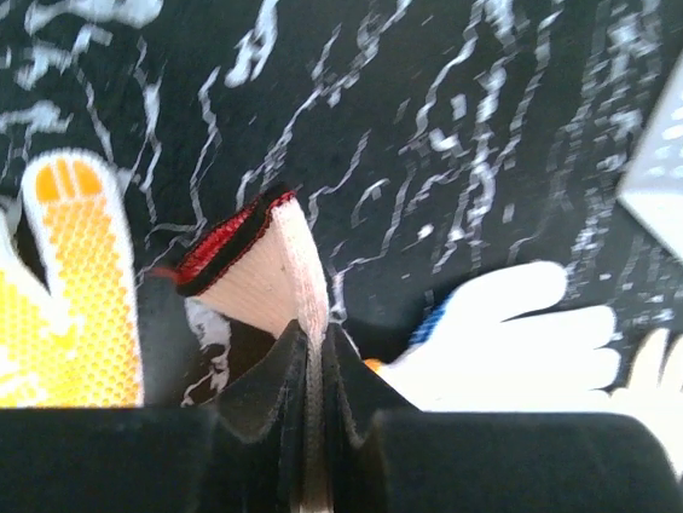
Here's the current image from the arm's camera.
Which would the camera see as farther away: the surface at (41, 52) or the surface at (233, 132)? Reply in plain English. -> The surface at (233, 132) is the farther one.
Okay, the surface at (334, 327) versus the surface at (511, 23): which one's closer to the camera? Reply in plain English. -> It's the surface at (334, 327).
what's the real distance the surface at (394, 254) to the surface at (336, 190)
Round it. Reply in plain English. -> Around 5 centimetres.
What's the range from the camera to the surface at (388, 324)? Round it. Reply in plain English. -> About 25 centimetres from the camera.
What is the distance between the camera and the surface at (394, 254)? Round it. Reply in plain English. -> The camera is 25 centimetres from the surface at (394, 254).
